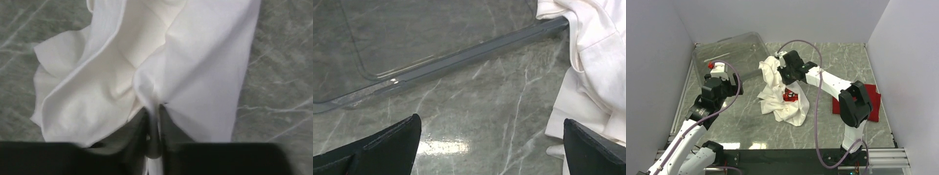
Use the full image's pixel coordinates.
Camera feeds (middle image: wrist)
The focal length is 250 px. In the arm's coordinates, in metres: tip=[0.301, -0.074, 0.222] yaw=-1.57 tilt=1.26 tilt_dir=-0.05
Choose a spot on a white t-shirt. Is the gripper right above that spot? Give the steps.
White t-shirt: at (610, 61)
Spot straight below the gripper: (475, 161)
Error right in the image ≈ 0.162 m
Error up in the image ≈ 0.119 m
Image right, in the arm's axes = (cos(yaw), sin(yaw)) = (cos(-1.57), sin(-1.57)) = (0.001, -1.000)
Image up, in the arm's axes = (-sin(yaw), cos(yaw)) = (1.000, 0.001)
Move = error right × image right + error up × image up = 0.162 × (0.001, -1.000) + 0.119 × (1.000, 0.001) = (0.119, -0.162) m
New position = tip + move = (0.301, -0.074) + (0.119, -0.162) = (0.420, -0.236) m
Length of the move = √(0.119² + (-0.162)²) = 0.201 m
Lined up (within 0.02 m)? 0.201 ≥ 0.02, so no
